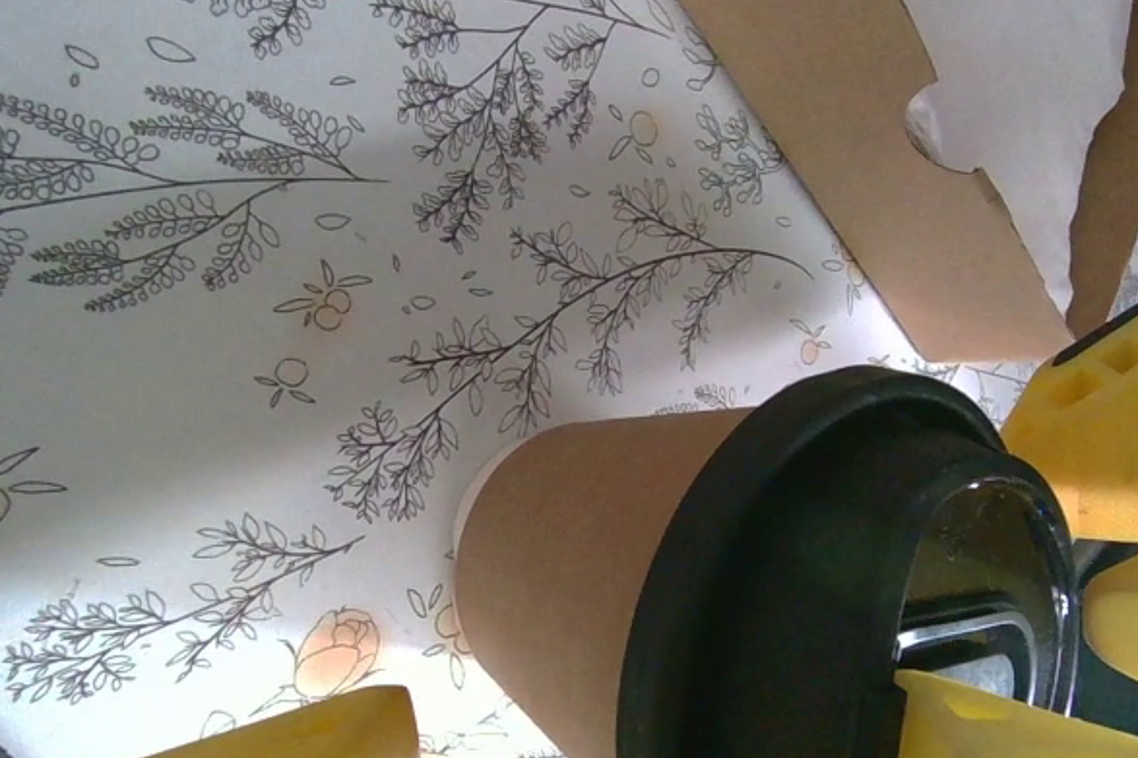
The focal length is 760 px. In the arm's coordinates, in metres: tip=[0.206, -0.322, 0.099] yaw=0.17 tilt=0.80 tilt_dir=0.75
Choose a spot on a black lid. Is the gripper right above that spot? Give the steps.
Black lid: at (817, 632)
Going straight down, the gripper lands at: (641, 715)
Gap right in the picture ~ 0.010 m
Gap up in the picture ~ 0.012 m
Picture right, in the arm's axes = (cos(yaw), sin(yaw)) = (cos(0.17), sin(0.17)) = (0.986, 0.169)
Picture up, in the arm's axes = (-sin(yaw), cos(yaw)) = (-0.169, 0.986)
Move = gap right * picture right + gap up * picture up = 0.010 * (0.986, 0.169) + 0.012 * (-0.169, 0.986) = (0.008, 0.014) m
New position = tip + move = (0.206, -0.322) + (0.008, 0.014) = (0.214, -0.308) m
Length of the move = sqrt(0.008**2 + 0.014**2) = 0.016 m
Lined up (within 0.02 m)? 0.016 < 0.02, so yes
